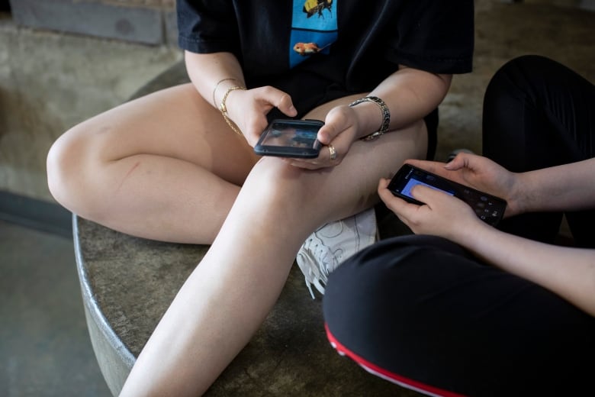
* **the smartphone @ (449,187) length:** 0.5 ft
